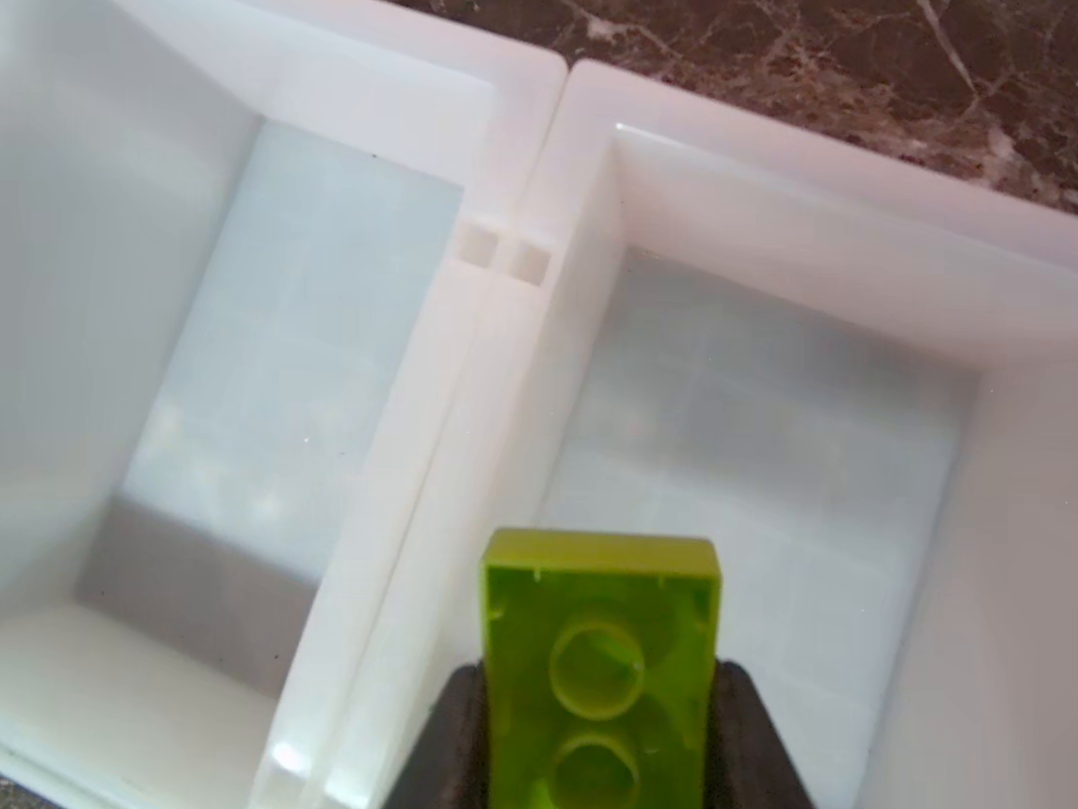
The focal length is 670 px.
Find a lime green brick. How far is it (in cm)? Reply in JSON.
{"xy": [599, 605], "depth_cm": 7.6}
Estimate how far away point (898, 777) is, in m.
0.154
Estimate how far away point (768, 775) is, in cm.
7.1
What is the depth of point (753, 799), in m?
0.068
